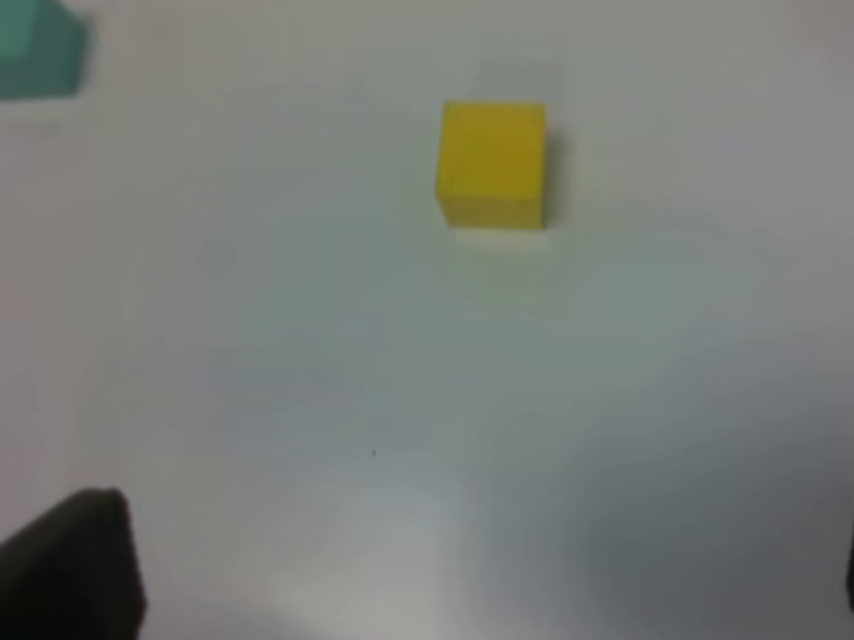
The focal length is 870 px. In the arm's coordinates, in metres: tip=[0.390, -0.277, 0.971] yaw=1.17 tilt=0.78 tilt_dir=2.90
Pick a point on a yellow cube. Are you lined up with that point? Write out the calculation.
Yellow cube: at (492, 163)
Going straight down, the gripper lands at: (537, 589)
Offset right in the image ~ -0.009 m
Offset up in the image ~ 0.152 m
Image right, in the arm's axes = (cos(yaw), sin(yaw)) = (cos(1.17), sin(1.17)) = (0.390, 0.921)
Image up, in the arm's axes = (-sin(yaw), cos(yaw)) = (-0.921, 0.390)
Move = offset right * image right + offset up * image up = -0.009 * (0.390, 0.921) + 0.152 * (-0.921, 0.390) = (-0.144, 0.051) m
Goal = tip + move = (0.390, -0.277) + (-0.144, 0.051) = (0.246, -0.226) m
Distance to move = sqrt((-0.144)**2 + 0.051**2) = 0.153 m
Lined up (within 0.02 m)? 0.153 >= 0.02, so no
